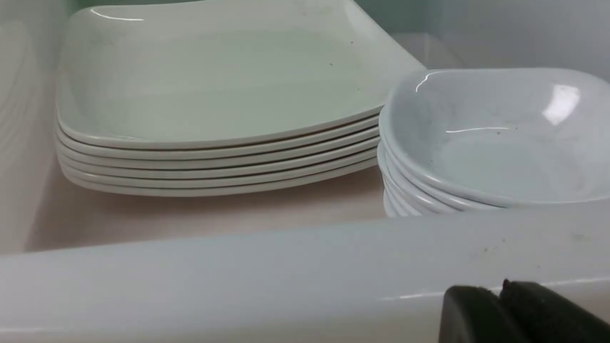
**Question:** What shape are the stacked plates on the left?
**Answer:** Rectangular with rounded corners

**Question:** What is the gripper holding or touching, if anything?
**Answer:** The gripper doesn't appear to be holding or touching anything.

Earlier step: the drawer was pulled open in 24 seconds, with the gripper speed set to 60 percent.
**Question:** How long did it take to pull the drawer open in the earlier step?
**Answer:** 24 seconds

**Question:** From this vantage point, how far off is the spot at pixel (232, 294)?
**Answer:** 13.2 cm.

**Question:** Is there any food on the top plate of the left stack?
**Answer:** No, it's empty

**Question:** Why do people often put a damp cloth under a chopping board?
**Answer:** It stops the board from sliding around while they cut.

